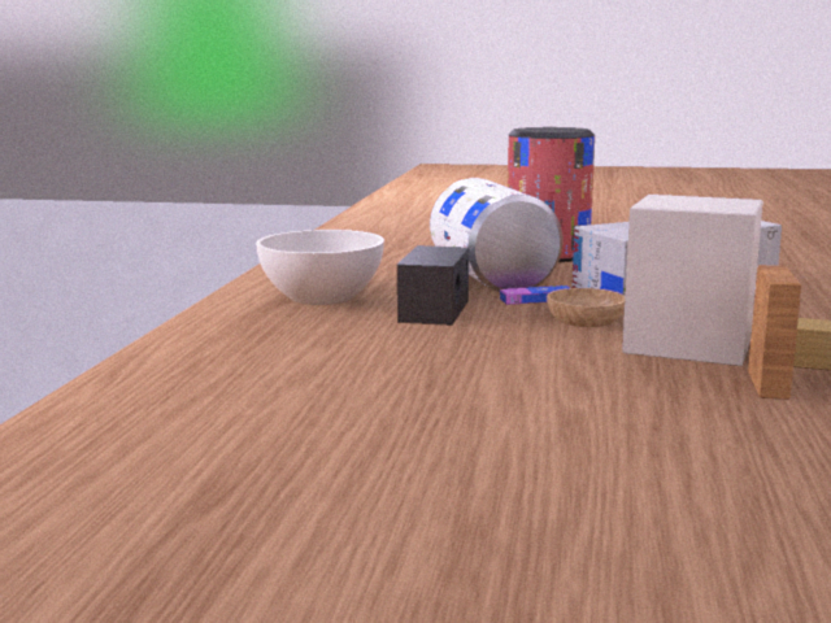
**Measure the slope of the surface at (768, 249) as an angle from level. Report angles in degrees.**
90 degrees.

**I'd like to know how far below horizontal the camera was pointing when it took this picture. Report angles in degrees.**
15 degrees.

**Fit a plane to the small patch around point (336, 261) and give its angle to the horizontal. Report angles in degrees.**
83 degrees.

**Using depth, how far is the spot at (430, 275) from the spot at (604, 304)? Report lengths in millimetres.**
125 mm.

